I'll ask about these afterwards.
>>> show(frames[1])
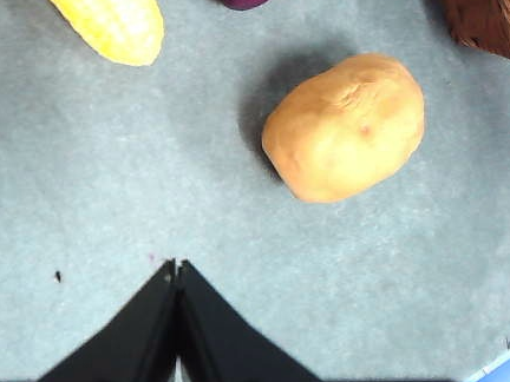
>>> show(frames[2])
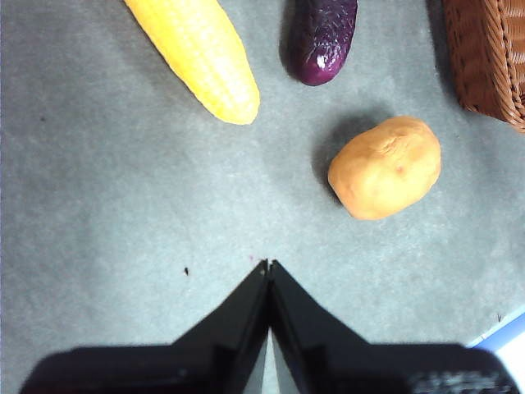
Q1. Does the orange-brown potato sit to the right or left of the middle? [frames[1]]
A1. right

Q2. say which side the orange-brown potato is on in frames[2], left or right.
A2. right

